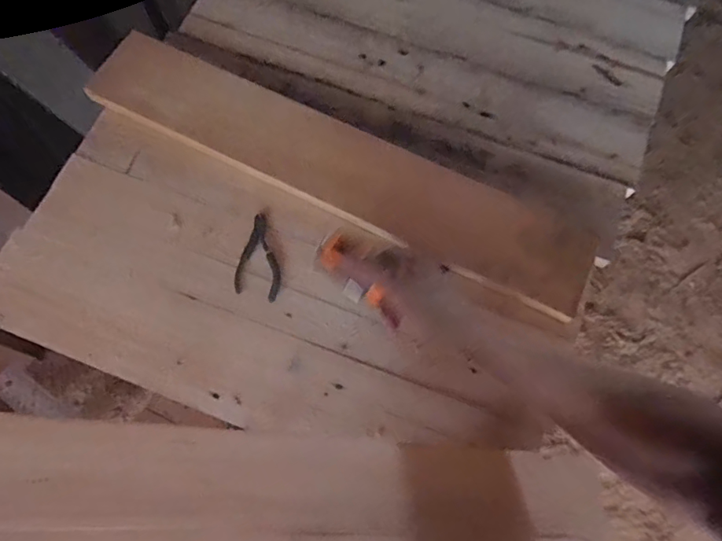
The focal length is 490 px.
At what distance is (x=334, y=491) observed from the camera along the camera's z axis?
0.38m

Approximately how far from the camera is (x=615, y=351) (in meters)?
1.28

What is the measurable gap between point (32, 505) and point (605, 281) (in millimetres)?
1351

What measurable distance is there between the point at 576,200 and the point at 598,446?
1.069ft

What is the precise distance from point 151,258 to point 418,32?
465 mm

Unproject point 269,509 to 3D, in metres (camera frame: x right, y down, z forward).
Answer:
(-0.067, 0.174, 0.356)

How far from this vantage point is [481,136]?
0.62m

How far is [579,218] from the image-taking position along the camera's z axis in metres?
0.60

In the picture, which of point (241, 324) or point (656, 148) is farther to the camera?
point (656, 148)

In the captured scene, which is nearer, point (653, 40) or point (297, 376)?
point (297, 376)

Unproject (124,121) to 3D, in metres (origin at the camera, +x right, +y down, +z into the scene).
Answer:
(-0.288, -0.181, 0.596)

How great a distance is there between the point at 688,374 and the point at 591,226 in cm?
93.0

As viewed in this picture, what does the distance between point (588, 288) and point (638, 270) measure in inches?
5.70

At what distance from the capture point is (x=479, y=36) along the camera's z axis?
27.16 inches

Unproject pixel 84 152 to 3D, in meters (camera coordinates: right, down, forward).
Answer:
(-0.331, -0.142, 0.587)

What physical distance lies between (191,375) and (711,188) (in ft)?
5.13

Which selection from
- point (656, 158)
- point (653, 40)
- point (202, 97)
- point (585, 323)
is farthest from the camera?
point (656, 158)

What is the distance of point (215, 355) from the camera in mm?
534

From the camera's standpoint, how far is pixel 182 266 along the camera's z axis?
21.89 inches

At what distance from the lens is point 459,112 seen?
63.0 cm

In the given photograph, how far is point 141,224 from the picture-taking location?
0.57 meters

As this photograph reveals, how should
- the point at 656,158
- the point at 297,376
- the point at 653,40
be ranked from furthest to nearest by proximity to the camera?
the point at 656,158 → the point at 653,40 → the point at 297,376

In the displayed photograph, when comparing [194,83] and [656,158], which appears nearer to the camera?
[194,83]
